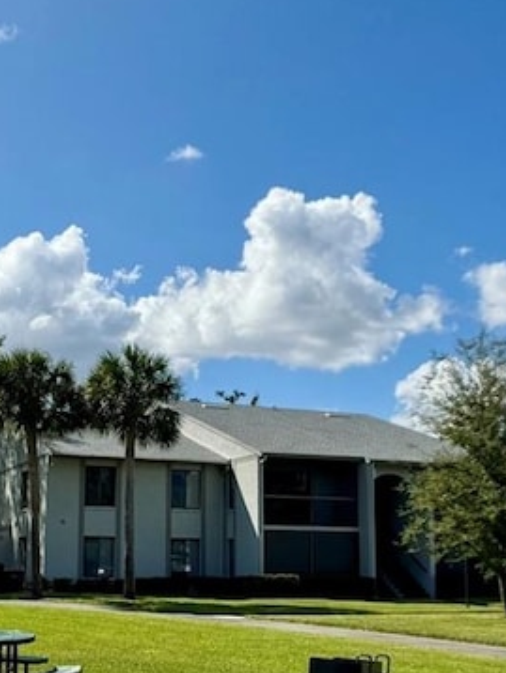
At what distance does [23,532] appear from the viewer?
122 ft

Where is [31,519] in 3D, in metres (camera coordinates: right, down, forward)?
(-8.46, 7.08, 34.05)

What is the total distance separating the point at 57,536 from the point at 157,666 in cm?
2580

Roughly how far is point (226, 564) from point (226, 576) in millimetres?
514

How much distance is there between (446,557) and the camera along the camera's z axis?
27.8m

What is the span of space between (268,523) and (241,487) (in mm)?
1860

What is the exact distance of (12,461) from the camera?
3978 centimetres

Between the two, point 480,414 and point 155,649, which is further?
point 480,414

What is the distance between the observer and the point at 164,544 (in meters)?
38.3

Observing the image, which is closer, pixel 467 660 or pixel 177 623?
pixel 467 660

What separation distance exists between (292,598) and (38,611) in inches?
631

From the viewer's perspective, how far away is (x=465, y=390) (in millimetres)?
27101

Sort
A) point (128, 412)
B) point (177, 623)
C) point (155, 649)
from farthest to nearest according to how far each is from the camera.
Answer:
point (128, 412)
point (177, 623)
point (155, 649)

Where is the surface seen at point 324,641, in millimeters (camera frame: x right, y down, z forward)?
(1226, 5411, 16129)

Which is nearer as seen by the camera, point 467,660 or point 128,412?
point 467,660

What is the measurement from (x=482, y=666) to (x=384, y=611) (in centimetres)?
1548

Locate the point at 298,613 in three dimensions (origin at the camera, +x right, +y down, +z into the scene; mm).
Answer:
(1221, 7829, 25651)

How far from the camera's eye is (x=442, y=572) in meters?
41.1

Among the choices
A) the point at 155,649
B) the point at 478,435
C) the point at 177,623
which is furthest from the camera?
the point at 478,435

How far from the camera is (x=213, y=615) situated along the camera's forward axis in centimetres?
2416

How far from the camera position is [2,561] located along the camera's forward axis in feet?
130

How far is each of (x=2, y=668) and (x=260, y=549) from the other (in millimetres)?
28960

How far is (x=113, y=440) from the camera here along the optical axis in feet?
128
